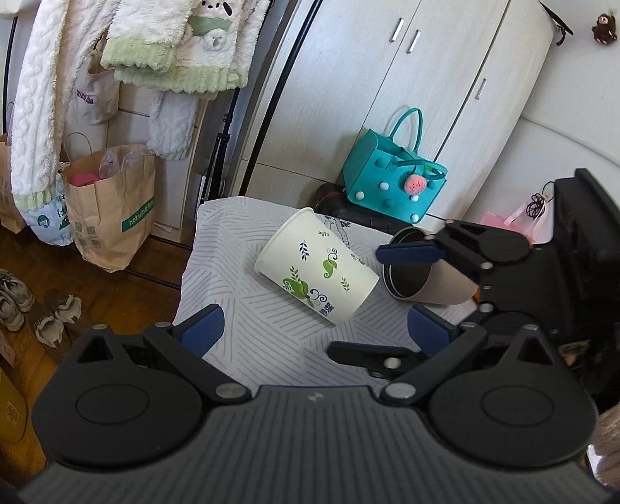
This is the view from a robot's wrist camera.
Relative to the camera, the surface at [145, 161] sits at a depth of seventy-six centimetres.
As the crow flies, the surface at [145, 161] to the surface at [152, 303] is forty-six centimetres.
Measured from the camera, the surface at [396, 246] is twenty-three centimetres away.
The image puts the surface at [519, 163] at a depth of one hundred three centimetres.
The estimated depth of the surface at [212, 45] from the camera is forty-three centimetres.
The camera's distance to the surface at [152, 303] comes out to eighty-four centimetres.
